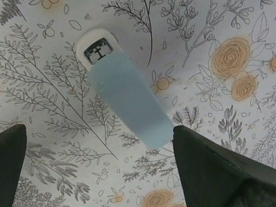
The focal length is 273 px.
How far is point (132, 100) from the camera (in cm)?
18.0
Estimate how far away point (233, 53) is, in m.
0.239
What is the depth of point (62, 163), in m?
0.256
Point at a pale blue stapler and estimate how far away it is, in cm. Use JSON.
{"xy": [122, 94], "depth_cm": 17.6}
